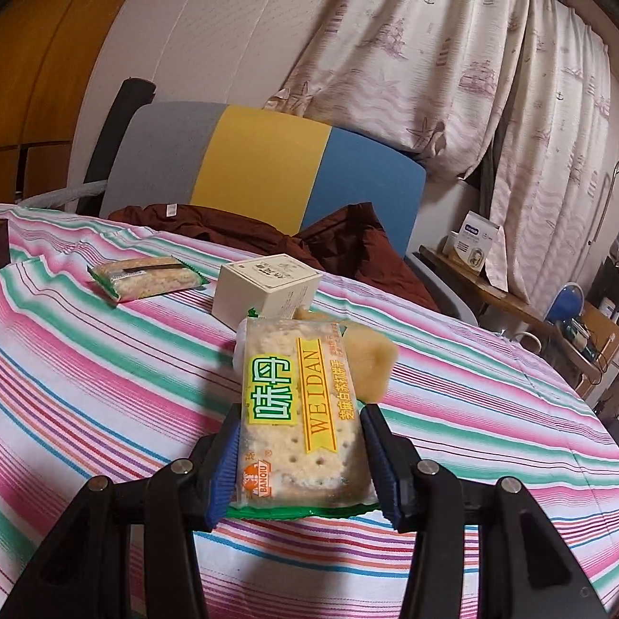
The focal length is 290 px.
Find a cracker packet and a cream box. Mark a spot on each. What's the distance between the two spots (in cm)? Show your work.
Cracker packet: pixel (298, 414), depth ≈ 10.8 cm
Cream box: pixel (267, 286), depth ≈ 22.3 cm
Gap in the image plane ≈ 7.2 cm
Depth gap = 22.3 - 10.8 = 11.5 cm
Straight-line distance = √(gap in the image plane² + depth gap²) = √(7.2² + 11.5²) = 13.6 cm
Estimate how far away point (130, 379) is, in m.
0.157
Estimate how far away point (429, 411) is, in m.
0.231
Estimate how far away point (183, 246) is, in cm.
37.1
